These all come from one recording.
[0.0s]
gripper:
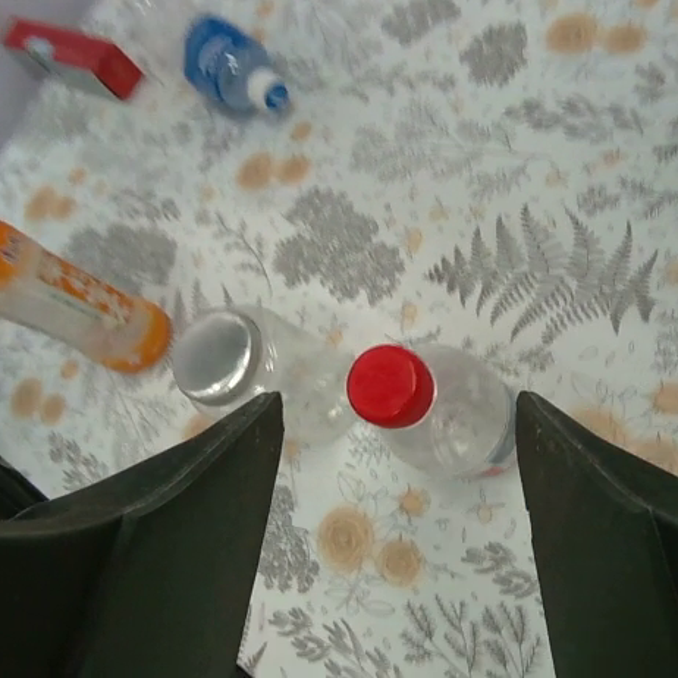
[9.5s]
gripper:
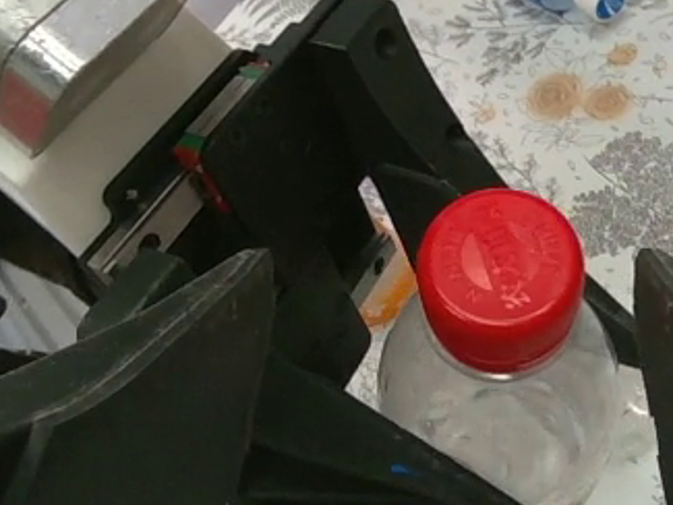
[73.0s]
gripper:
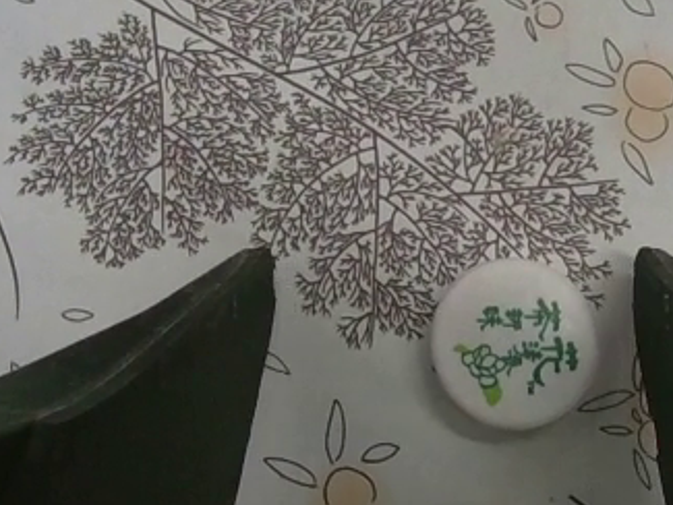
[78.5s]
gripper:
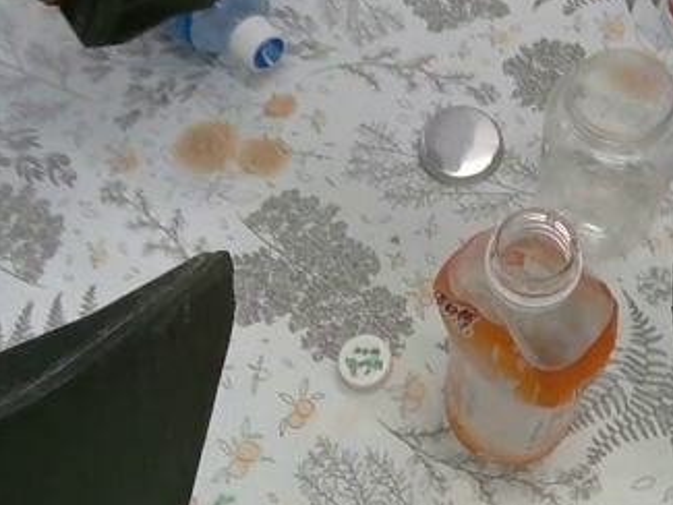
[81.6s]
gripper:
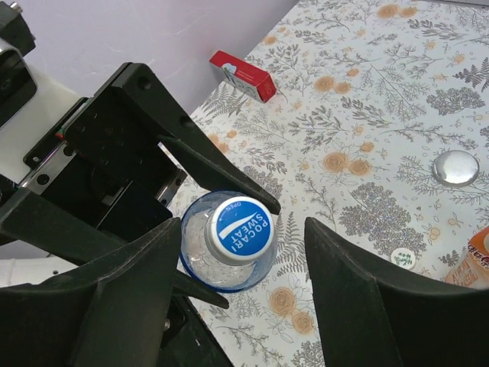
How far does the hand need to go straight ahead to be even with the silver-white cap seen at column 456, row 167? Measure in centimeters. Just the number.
20.0
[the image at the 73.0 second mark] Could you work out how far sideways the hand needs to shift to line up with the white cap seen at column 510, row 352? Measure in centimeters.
1.0 to the right
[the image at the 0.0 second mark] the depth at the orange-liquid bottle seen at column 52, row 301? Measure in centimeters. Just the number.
38.6
